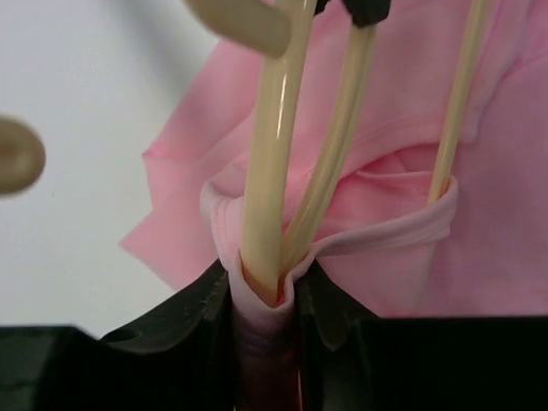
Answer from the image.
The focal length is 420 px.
<question>the depth at point column 372, row 122? Roughly is fine.</question>
<answer>It's roughly 199 millimetres from the lens.</answer>
<question>depth of point column 348, row 250
Roughly is fine.</question>
<answer>About 174 millimetres from the camera.</answer>
<question>Which one's nearer, point column 210, row 337 or point column 194, row 40?</question>
<answer>I'd say point column 210, row 337.</answer>
<question>what's the real distance point column 403, row 191 to point column 348, row 250
Roughly is fine.</question>
<answer>About 51 millimetres apart.</answer>
<question>Along the viewing direction, how far away is point column 17, row 205? Roughly is fine.</question>
<answer>The depth is 334 millimetres.</answer>
<question>Find the real distance, not the image one, between point column 372, row 122 and point column 520, row 61. Roughly is fine.</question>
<answer>roughly 72 millimetres</answer>
